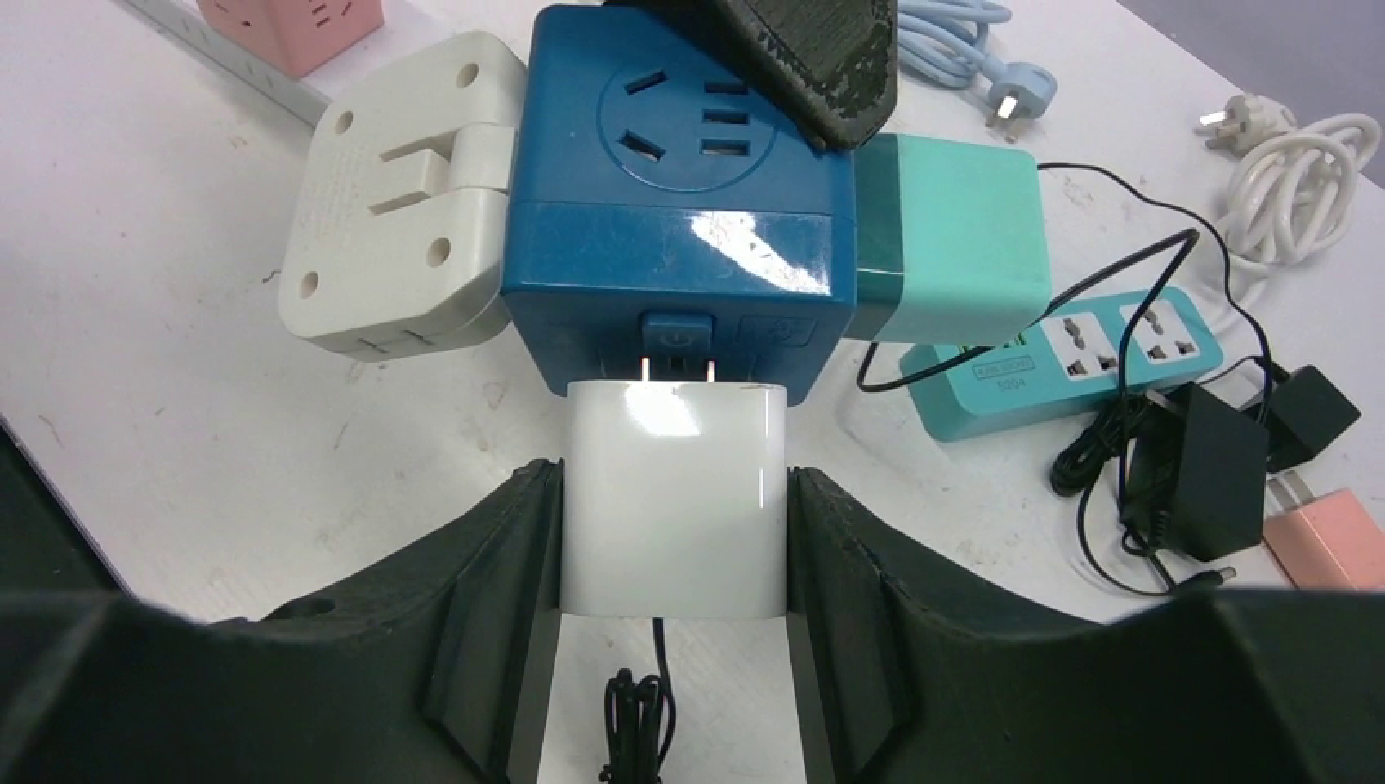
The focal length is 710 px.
Q1. Please tell me the depth of the black power adapter seen at x=1194, y=482 as seen from the camera.
A1. 30.8 cm

Q2. How much length does the black power adapter seen at x=1194, y=482 have?
A2. 7.7 cm

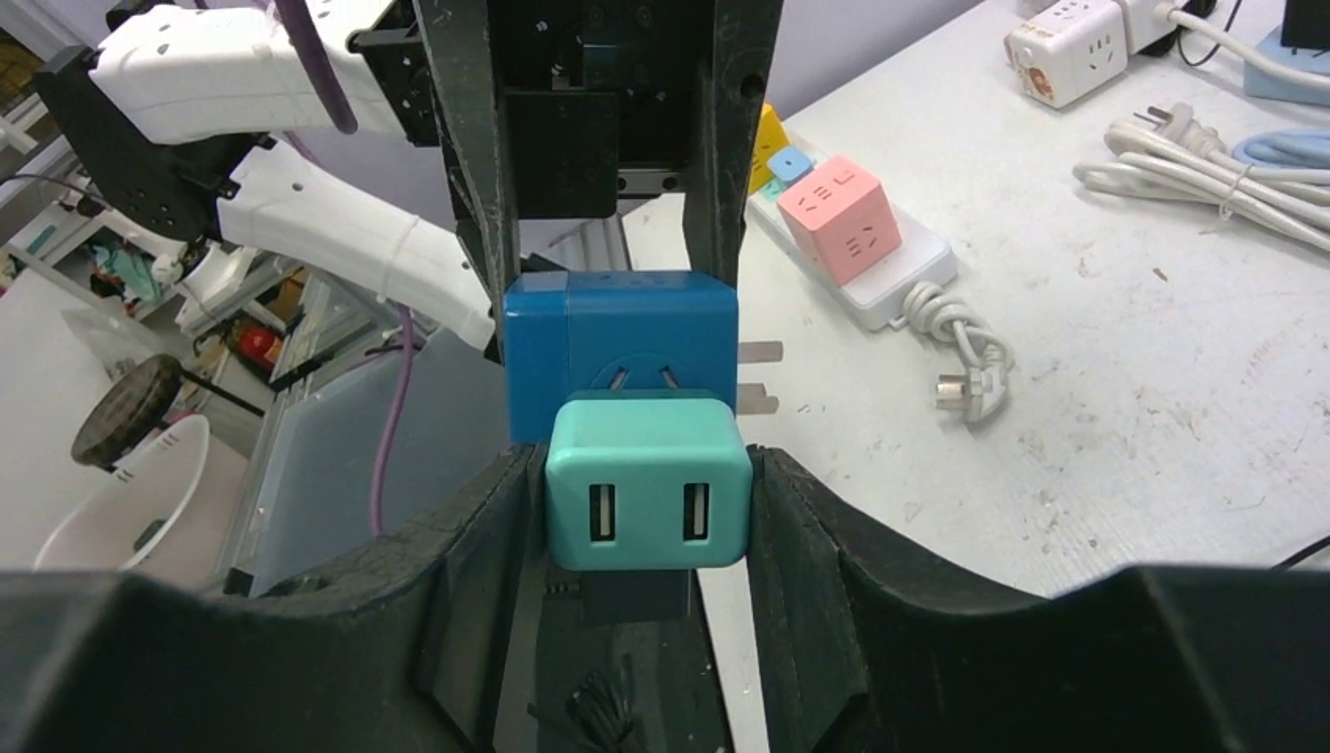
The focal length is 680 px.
Q3. Please tell me the depth of the white plug seen at x=1068, y=46 as seen from the camera.
A3. 50.1 cm

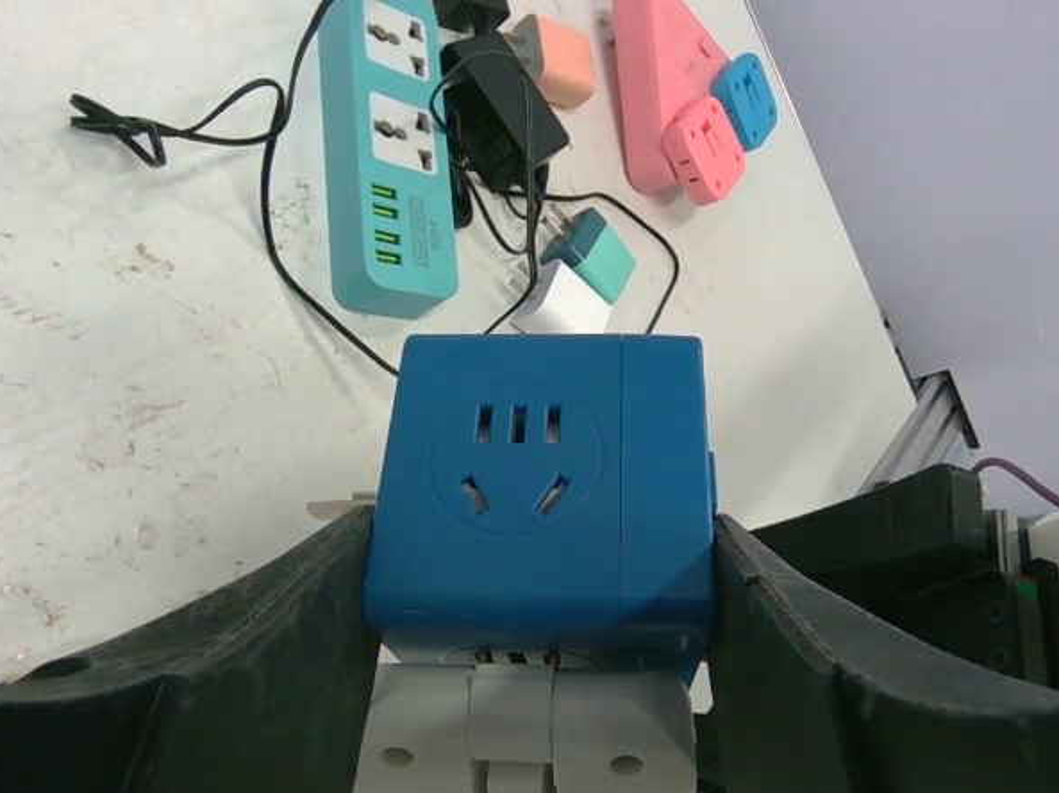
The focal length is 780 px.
Q4. Please tell me the depth of the teal plug seen at x=593, y=250 as seen from the camera.
A4. 43.8 cm

